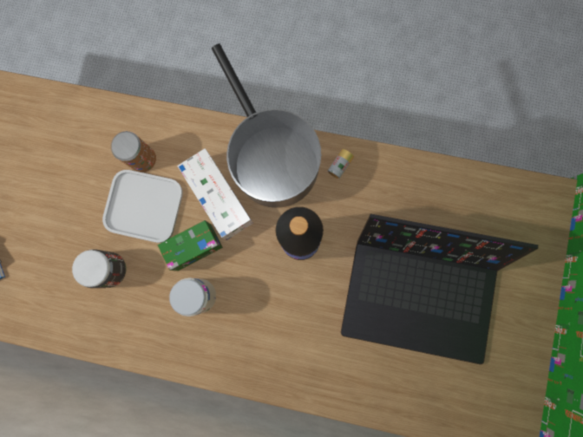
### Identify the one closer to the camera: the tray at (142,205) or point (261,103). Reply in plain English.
The nearer to the camera, of the tray at (142,205) and point (261,103), is the tray at (142,205).

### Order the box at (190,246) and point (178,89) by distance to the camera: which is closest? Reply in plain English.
When the box at (190,246) and point (178,89) are compared by distance to the camera, the closer is the box at (190,246).

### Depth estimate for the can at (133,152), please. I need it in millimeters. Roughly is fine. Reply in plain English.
The can at (133,152) sits 1082 millimetres from the camera.

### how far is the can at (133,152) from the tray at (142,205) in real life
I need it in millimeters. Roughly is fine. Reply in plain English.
The distance of the tray at (142,205) from the can at (133,152) is about 155 millimetres.

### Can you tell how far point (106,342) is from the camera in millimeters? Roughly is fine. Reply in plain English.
The estimated depth of point (106,342) from the camera is 1153 millimetres.

